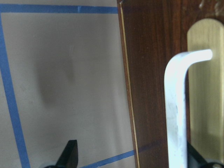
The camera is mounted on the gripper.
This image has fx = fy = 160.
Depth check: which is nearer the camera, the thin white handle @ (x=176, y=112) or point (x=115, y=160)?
thin white handle @ (x=176, y=112)

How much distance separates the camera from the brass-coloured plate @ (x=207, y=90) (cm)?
12.1

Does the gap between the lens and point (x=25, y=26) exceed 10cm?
yes

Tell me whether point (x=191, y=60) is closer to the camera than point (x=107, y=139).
yes

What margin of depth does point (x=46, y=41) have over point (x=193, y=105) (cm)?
8.2

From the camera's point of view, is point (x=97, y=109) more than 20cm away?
yes

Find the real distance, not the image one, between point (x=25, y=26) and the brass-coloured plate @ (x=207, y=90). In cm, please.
21.5

